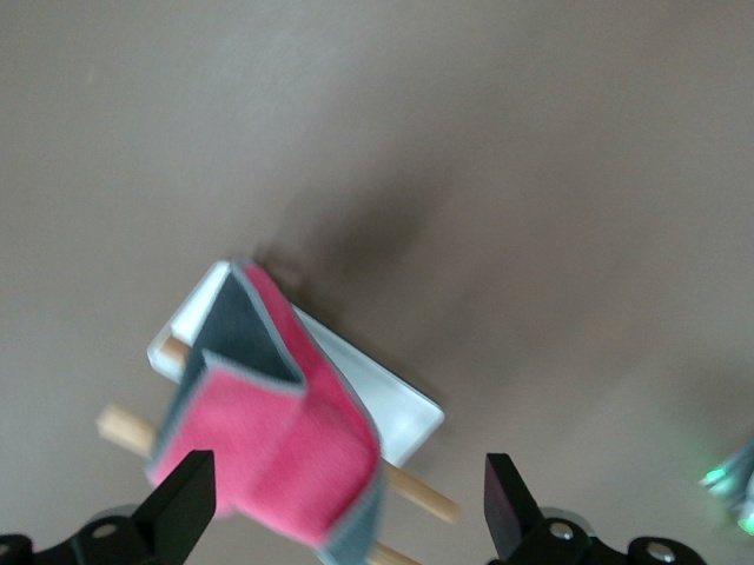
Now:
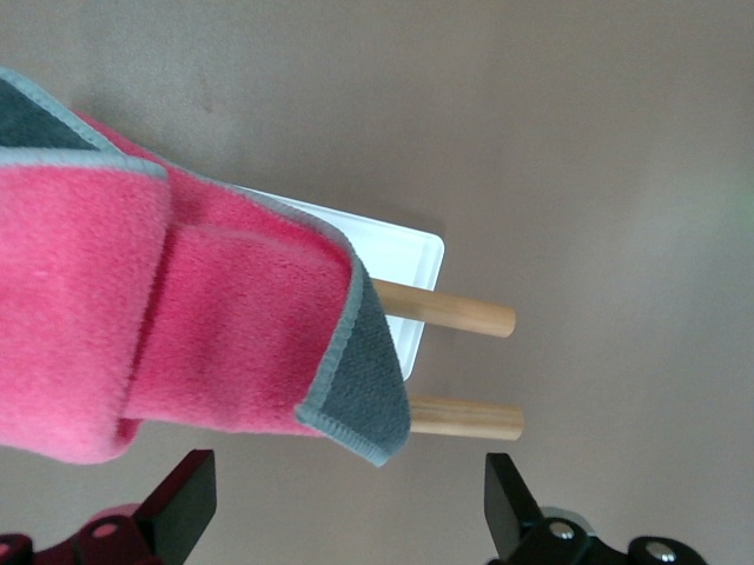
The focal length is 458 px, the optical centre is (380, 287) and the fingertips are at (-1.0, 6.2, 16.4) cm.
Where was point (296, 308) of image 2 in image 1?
[336, 473]
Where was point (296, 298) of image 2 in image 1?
[338, 467]
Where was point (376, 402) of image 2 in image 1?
[359, 554]
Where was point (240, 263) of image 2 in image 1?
[318, 436]
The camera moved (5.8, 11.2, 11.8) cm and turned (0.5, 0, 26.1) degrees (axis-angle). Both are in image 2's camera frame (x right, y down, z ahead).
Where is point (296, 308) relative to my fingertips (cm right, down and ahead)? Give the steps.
Match in image 1: (336, 473)
Lens distortion: small
Without the rotation = (336, 473) rotated by (-0.5, 0, -26.1) degrees = (423, 478)
Disparity in y = 478 - 308 = 170 px
Pixels from centre = 478 - 287 = 191 px
Depth = (focal length × move down - pixels from centre × move ahead) / disparity = (458 × 11.2 - 191 × 11.8) / 170 = (5129.6 - 2253.8) / 170 = 2875.8 / 170 = 16.9 cm
Right of the camera = (x - centre x) × depth / focal length = (296 - 380) × 16.9 / 458 = -3.1 cm
Down from the camera = (y - centre y) × depth / focal length = (308 - 287) × 16.9 / 458 = 0.8 cm
Offset = (right, down, depth) - fingertips = (-3.1, 0.8, 16.9) - (-1.0, 6.2, 16.4) = (-2.1, -5.4, 0.5) cm
Would the fingertips close on that exact spot? no
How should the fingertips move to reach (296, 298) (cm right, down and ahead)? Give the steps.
Match in image 1: (338, 467)
Lens distortion: small
Without the rotation = (338, 467) rotated by (-0.5, 0, -26.1) degrees = (423, 472)
Disparity in y = 472 - 298 = 174 px
Pixels from centre = 472 - 287 = 185 px
Depth = (focal length × move down - pixels from centre × move ahead) / disparity = (458 × 11.2 - 185 × 11.8) / 174 = (5129.6 - 2183) / 174 = 2946.6 / 174 = 16.9 cm
Right of the camera = (x - centre x) × depth / focal length = (296 - 380) × 16.9 / 458 = -3.1 cm
Down from the camera = (y - centre y) × depth / focal length = (298 - 287) × 16.9 / 458 = 0.4 cm
Offset = (right, down, depth) - fingertips = (-3.1, 0.4, 16.9) - (-1.0, 6.2, 16.4) = (-2.1, -5.8, 0.5) cm
Would the fingertips close on that exact spot? no
